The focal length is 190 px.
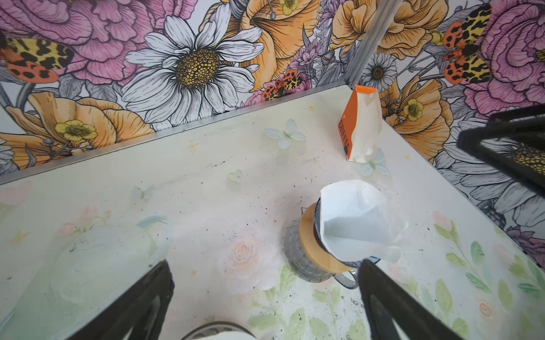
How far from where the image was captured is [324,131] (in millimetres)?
564

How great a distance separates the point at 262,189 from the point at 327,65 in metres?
0.480

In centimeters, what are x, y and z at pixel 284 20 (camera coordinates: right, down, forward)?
(4.5, -32.3, 46.1)

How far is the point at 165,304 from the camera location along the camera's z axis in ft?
0.291

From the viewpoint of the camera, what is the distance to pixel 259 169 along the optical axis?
1.537 ft

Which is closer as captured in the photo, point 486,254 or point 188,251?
point 188,251

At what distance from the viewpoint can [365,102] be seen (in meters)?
0.463

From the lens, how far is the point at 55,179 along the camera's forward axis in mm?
395

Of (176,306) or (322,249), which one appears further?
(176,306)

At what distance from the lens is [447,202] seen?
18.98 inches

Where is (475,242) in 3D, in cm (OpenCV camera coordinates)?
(47.5, 16.8, 43.4)

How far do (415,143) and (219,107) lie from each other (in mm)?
643

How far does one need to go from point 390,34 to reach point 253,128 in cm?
51.4

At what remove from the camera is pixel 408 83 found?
597 mm

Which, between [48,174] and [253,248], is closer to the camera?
[253,248]

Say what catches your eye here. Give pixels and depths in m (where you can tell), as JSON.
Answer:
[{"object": "coffee bag", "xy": [361, 126], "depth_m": 0.464}, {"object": "wooden collar", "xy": [318, 250]}]

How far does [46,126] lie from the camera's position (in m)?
0.383

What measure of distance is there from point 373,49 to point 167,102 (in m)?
0.672
